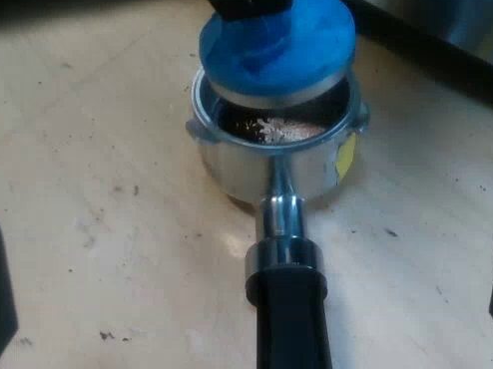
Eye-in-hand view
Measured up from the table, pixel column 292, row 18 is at 7.7 centimetres.
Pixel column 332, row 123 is 4.0 centimetres above the table.
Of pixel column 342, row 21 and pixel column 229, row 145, pixel column 229, row 145 is lower.
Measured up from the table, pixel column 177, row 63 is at 0.0 centimetres.
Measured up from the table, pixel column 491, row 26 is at 3.8 centimetres.
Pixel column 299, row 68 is 6.6 centimetres above the table.
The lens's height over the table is 19.6 centimetres.
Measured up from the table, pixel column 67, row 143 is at 0.0 centimetres.
